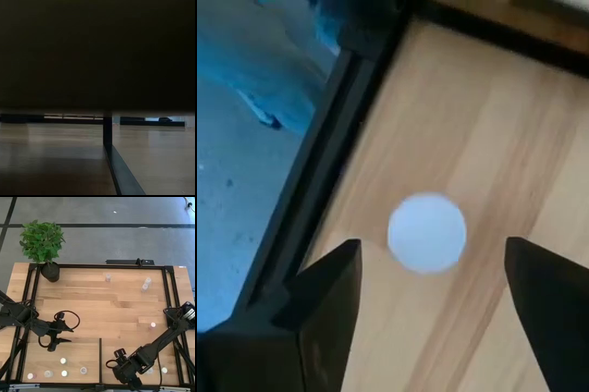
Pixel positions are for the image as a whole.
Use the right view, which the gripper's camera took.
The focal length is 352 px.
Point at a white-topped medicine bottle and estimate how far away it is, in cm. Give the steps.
Pixel: (428, 231)
Edges: (427, 191), (427, 273)
Span in pixels = 273 - 191 = 82 px
Real span ≈ 2.7 cm
Depth = focal length · real span / span in pixels = 352 · 2.7 / 82 = 11.6 cm
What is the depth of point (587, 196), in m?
0.168
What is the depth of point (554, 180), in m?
0.169
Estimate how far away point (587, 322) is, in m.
0.068
